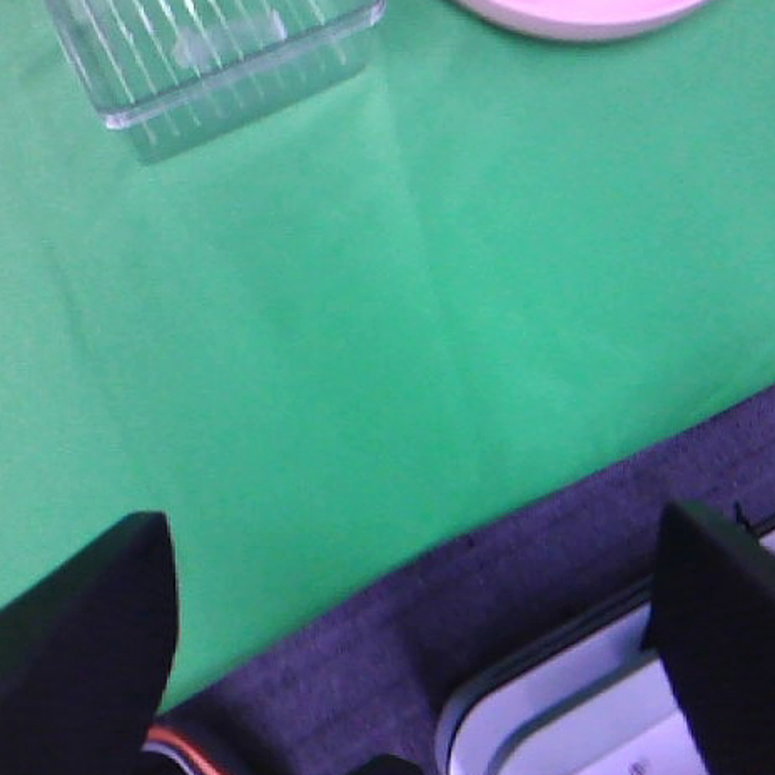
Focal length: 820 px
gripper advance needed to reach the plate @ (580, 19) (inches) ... 12.5
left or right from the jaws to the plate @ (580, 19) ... right
